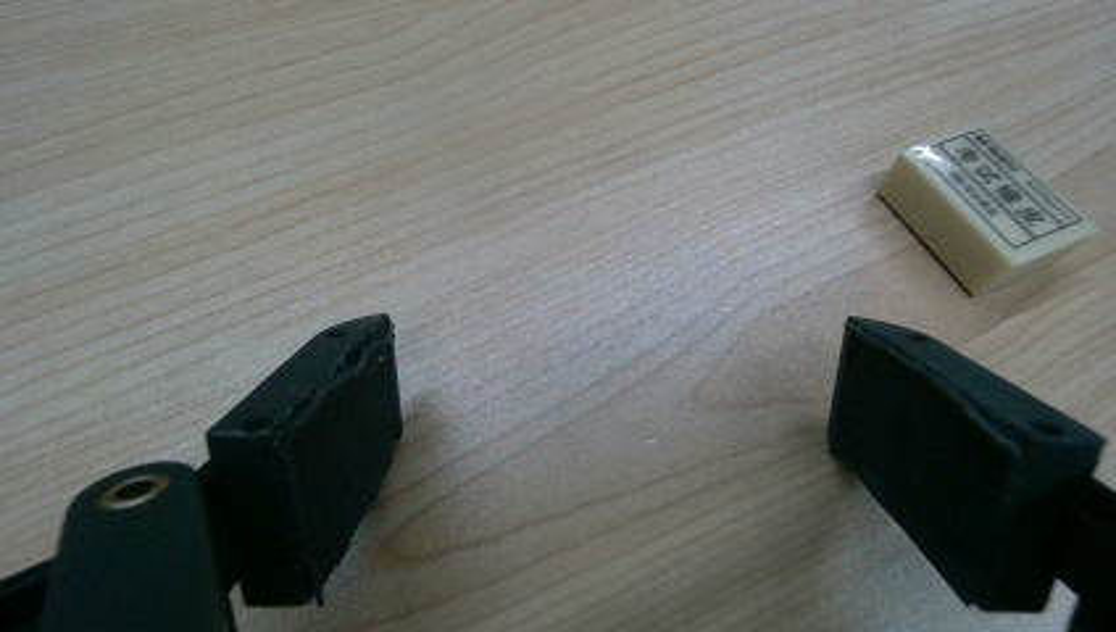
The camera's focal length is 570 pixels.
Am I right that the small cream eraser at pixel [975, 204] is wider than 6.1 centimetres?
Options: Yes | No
No
